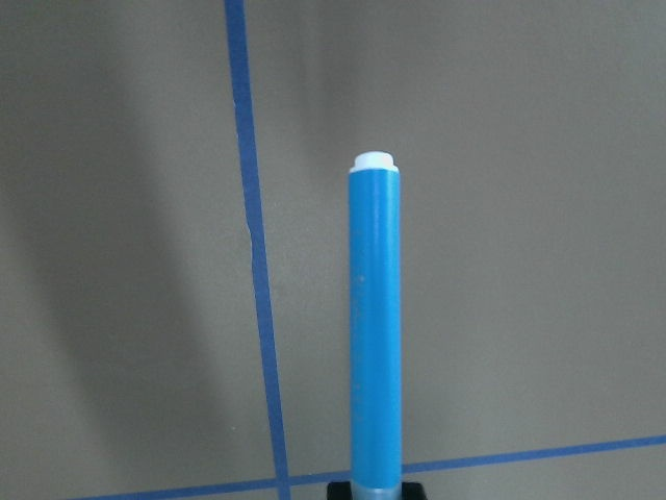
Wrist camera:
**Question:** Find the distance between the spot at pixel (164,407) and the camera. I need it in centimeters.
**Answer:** 34.1 cm

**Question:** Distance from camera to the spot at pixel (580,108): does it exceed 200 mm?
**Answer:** yes

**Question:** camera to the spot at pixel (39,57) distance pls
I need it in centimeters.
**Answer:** 25.1 cm

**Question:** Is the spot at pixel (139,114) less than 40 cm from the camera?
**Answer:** yes

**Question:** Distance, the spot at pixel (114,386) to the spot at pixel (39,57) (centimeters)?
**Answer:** 21.1 cm

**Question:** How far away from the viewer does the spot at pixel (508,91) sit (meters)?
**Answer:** 0.279 m

